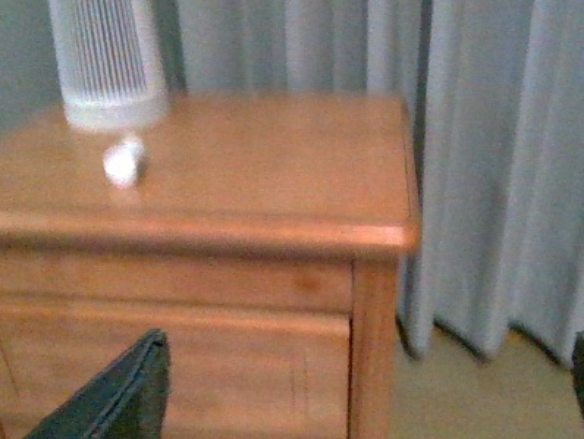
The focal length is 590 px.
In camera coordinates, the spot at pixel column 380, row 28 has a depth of 793 millimetres.
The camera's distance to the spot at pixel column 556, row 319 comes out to 1013 millimetres.
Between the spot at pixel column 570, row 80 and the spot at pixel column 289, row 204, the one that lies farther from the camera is the spot at pixel column 570, row 80.
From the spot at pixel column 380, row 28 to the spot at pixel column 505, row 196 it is 351 millimetres.
